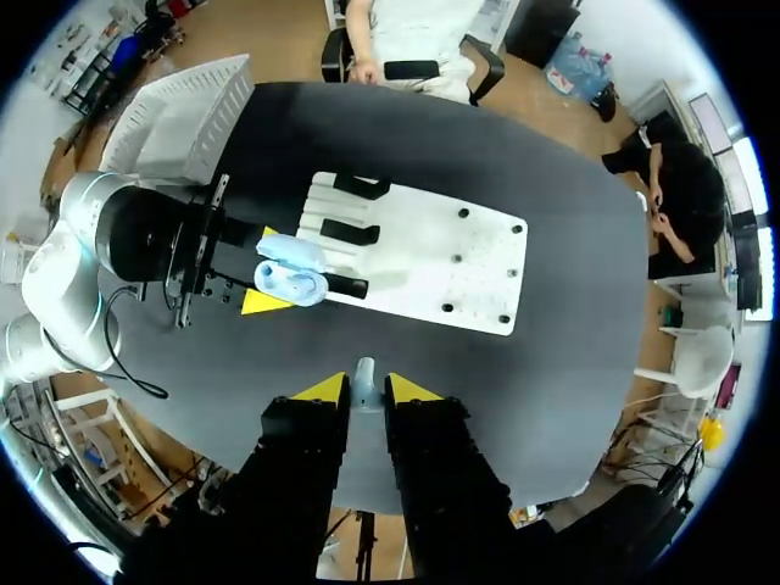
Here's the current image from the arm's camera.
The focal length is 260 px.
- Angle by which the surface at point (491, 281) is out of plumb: 90°
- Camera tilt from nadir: 3°
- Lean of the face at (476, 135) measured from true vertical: 90°
